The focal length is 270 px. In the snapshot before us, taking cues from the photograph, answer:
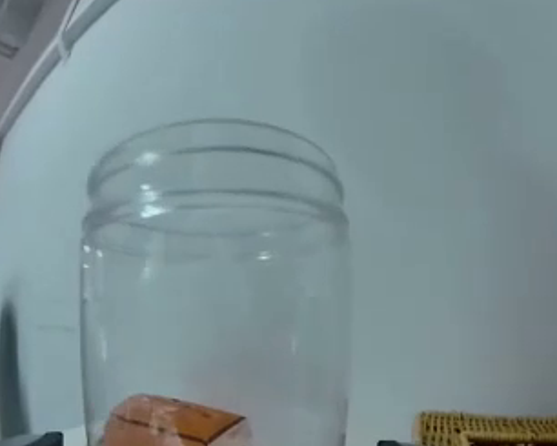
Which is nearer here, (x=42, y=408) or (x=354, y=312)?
(x=354, y=312)

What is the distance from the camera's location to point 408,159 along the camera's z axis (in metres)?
0.288

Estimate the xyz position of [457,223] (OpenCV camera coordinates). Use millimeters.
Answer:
(168, -7, 253)

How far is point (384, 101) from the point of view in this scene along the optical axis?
0.317 m

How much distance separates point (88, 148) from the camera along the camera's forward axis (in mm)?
602

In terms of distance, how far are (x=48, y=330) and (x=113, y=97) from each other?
627mm

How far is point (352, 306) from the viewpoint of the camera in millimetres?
266

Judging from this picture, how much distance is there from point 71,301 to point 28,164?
0.795 m

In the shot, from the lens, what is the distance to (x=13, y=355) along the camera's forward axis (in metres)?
0.603

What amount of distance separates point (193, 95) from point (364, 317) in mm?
432

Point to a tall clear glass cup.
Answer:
(212,434)

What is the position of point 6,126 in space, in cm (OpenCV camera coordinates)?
(-165.0, -75.8, 126.3)

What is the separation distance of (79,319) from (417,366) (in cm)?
60.1

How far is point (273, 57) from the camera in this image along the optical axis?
0.407m

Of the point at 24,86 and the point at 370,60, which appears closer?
the point at 370,60

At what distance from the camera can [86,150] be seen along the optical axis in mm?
603

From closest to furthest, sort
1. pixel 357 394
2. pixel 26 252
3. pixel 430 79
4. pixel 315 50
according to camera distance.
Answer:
pixel 357 394, pixel 430 79, pixel 315 50, pixel 26 252

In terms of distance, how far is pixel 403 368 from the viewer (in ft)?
0.752
